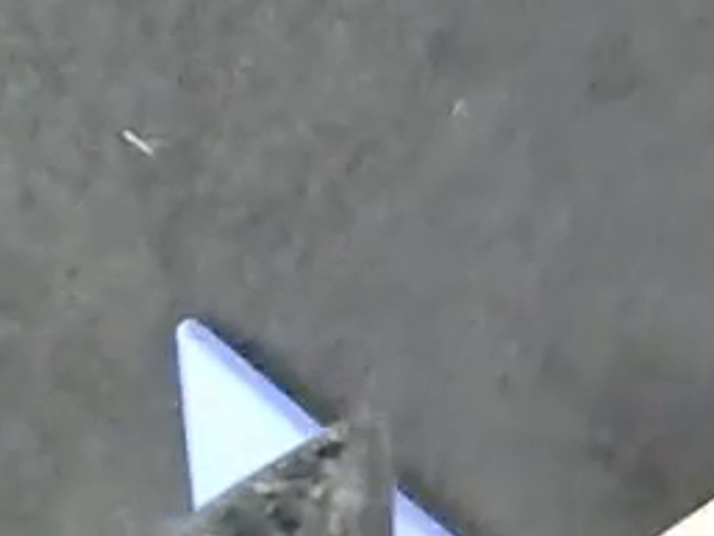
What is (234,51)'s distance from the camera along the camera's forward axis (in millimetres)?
172

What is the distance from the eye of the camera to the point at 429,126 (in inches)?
6.70

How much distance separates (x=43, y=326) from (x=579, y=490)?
0.077 m

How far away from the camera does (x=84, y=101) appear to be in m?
0.174

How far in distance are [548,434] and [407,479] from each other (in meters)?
0.021

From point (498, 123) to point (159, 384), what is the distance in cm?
5.9

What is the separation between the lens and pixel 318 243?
173 millimetres

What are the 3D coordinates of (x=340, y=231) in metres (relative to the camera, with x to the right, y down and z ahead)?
(-0.002, -0.005, 0.173)

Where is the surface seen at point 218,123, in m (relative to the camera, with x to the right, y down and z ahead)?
(-0.019, -0.020, 0.173)

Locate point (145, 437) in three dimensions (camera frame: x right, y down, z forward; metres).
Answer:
(-0.029, 0.024, 0.178)

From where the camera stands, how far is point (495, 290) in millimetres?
172

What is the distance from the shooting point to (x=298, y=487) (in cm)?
11.5

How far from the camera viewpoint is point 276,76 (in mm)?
171

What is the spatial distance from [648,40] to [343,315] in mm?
56

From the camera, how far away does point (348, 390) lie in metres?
0.175

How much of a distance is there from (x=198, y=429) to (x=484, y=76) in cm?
6.1

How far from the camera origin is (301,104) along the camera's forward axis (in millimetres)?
172

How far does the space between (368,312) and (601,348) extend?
32mm
